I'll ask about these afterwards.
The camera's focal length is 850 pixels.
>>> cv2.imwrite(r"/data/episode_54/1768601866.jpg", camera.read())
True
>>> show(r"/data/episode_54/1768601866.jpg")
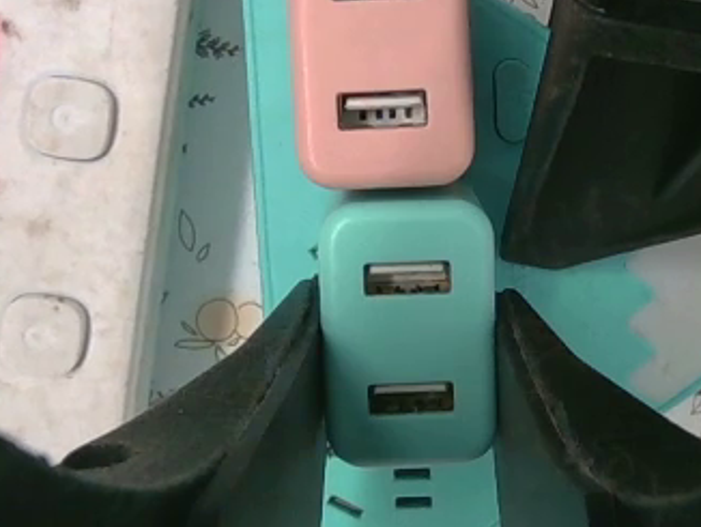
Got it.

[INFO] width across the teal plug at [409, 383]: 2.4 cm
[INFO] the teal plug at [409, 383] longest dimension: 4.1 cm
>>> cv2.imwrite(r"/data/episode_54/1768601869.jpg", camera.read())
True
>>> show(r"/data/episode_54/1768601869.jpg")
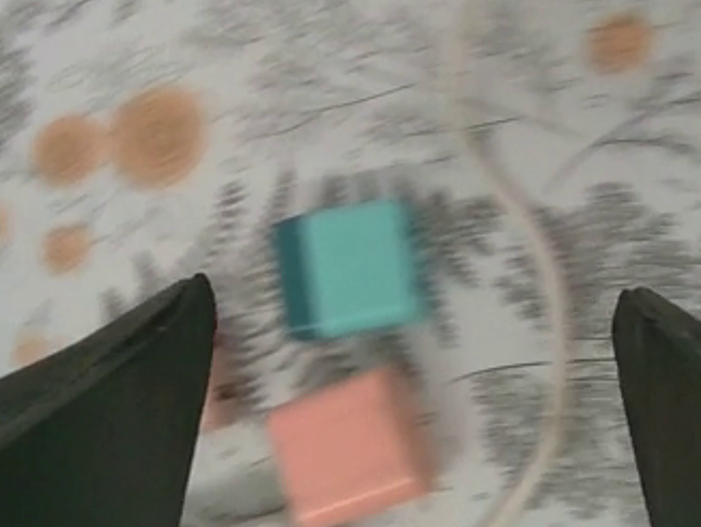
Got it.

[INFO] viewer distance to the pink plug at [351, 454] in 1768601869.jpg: 25.8 cm
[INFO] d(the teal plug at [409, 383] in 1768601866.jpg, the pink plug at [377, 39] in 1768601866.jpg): 5.0 cm
